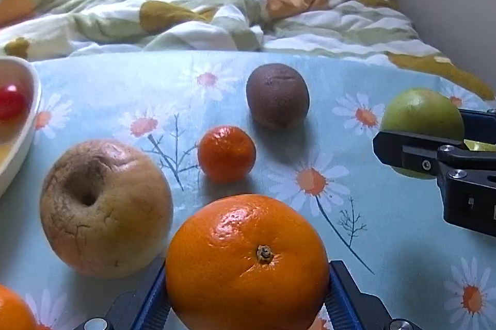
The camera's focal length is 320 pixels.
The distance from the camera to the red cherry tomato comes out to 20cm.
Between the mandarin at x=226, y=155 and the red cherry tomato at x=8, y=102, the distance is 19cm.
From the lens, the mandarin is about 19cm away.
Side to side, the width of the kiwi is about 5cm.
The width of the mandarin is 4cm.
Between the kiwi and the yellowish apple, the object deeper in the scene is the kiwi.
